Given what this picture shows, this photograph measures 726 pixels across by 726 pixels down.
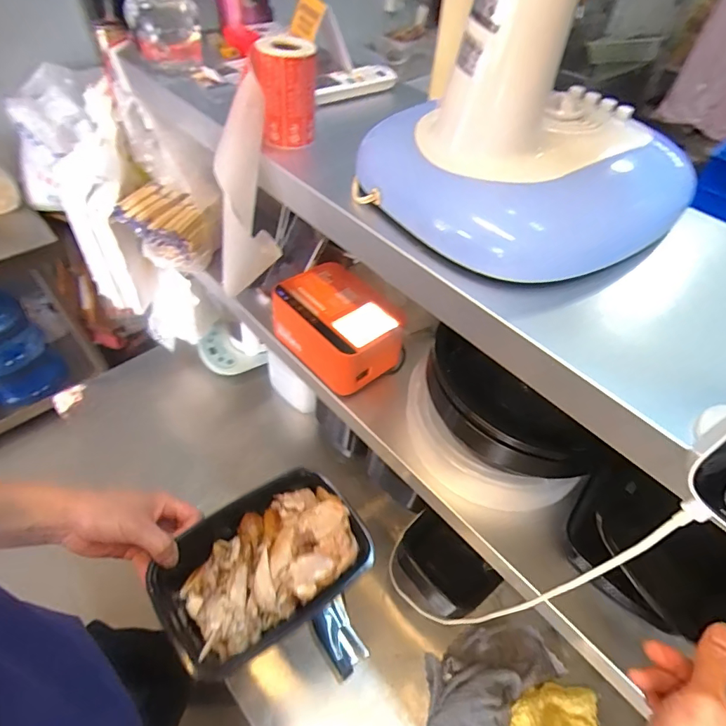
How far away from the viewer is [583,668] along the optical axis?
2.124 ft

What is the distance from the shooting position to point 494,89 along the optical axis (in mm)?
304

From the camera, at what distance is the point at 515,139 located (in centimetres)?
31.0

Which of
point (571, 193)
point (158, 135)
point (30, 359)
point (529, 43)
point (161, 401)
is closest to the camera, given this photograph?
point (529, 43)

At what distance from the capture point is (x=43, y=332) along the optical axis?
59.34 inches

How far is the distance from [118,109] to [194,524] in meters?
0.610

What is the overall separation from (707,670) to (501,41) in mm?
453

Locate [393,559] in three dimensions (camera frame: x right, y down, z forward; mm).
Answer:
(49, 314, 694)

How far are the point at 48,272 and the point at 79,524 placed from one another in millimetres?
1222

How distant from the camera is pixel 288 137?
0.431 meters

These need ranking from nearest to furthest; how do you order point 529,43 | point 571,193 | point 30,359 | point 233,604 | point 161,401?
point 529,43, point 571,193, point 233,604, point 161,401, point 30,359

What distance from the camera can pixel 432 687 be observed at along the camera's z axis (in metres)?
0.620

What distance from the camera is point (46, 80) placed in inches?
47.62

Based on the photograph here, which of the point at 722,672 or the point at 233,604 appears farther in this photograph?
the point at 233,604

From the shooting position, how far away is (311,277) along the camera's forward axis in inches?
24.20

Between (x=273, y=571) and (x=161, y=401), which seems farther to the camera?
(x=161, y=401)

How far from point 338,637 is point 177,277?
0.670 m

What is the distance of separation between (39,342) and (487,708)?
5.443ft

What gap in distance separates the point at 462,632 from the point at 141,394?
819 millimetres

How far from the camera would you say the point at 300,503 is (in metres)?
0.484

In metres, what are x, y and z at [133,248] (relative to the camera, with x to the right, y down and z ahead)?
(-0.407, -0.202, 0.772)

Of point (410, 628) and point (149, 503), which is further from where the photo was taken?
point (410, 628)

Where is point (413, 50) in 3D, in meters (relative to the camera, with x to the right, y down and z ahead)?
(0.266, -1.652, 2.306)
